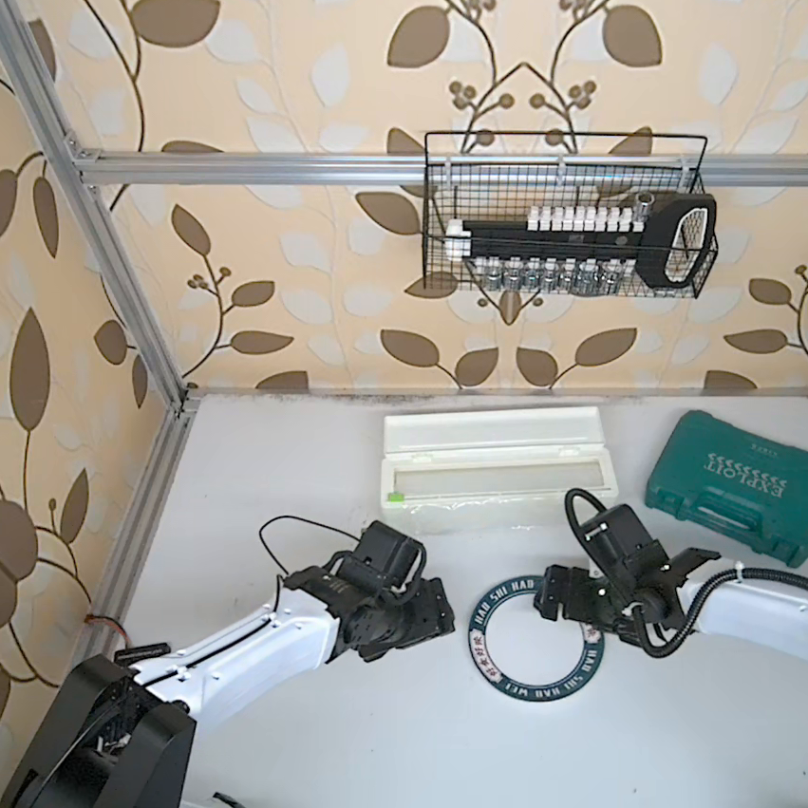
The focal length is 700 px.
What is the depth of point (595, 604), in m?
0.823
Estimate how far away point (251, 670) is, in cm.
52.6
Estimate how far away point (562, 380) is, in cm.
125.4
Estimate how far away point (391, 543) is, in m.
0.697
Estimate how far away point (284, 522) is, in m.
0.809
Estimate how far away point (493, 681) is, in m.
0.888
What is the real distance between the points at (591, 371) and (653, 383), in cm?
12.1
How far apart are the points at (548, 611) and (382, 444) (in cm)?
36.7
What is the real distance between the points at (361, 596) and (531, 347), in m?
0.677
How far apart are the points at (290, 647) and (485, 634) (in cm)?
43.2
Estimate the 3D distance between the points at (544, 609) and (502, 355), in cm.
50.8
